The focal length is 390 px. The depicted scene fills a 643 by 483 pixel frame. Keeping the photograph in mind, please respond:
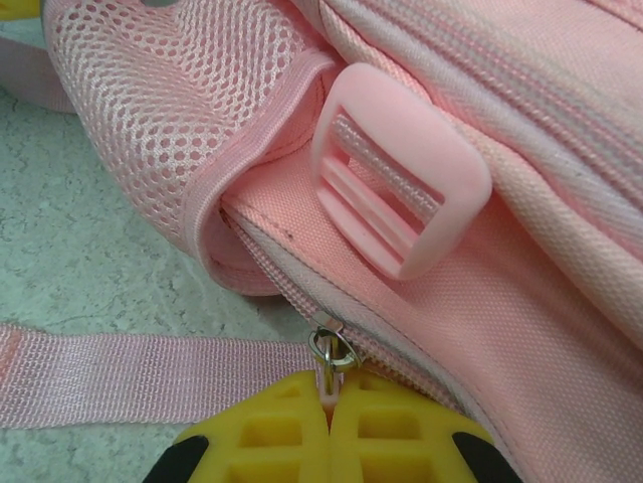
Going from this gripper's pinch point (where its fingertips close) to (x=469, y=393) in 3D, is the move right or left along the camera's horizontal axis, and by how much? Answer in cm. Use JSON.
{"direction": "right", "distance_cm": 2.7}

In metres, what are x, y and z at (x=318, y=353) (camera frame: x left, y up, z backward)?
(0.001, -0.024, -0.086)

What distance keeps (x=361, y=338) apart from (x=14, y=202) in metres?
0.140

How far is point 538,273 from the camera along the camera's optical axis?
70 mm

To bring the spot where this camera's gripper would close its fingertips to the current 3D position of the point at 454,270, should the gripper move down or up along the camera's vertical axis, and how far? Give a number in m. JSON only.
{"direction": "up", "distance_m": 0.030}

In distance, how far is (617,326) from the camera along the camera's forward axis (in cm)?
6.3

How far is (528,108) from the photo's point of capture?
6.2 centimetres

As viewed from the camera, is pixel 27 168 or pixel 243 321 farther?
pixel 27 168

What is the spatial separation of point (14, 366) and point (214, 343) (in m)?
0.053

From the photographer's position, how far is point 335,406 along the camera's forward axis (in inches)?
2.87

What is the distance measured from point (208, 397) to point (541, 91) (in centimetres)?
10.8

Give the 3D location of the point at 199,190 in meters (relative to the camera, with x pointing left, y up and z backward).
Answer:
(0.025, 0.010, -0.079)

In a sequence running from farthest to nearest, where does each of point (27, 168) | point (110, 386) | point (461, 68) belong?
point (27, 168) → point (110, 386) → point (461, 68)

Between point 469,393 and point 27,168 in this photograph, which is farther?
point 27,168

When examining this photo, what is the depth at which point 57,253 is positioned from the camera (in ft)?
0.434

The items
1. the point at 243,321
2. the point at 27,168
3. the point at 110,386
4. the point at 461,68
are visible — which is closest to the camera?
the point at 461,68

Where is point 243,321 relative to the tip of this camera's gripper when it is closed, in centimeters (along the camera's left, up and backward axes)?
(2.7, 0.9, -3.6)

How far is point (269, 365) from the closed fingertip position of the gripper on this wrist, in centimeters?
3.3

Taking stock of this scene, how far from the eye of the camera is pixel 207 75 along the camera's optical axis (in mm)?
88

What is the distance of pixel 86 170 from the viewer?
0.160m

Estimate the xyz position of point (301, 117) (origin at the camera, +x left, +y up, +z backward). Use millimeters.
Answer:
(4, 26, -83)

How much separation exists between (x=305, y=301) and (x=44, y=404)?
7.7 centimetres

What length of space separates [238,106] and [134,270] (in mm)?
78

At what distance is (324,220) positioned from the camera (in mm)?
83

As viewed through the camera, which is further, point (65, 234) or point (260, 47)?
point (65, 234)

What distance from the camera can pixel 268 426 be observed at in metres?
0.072
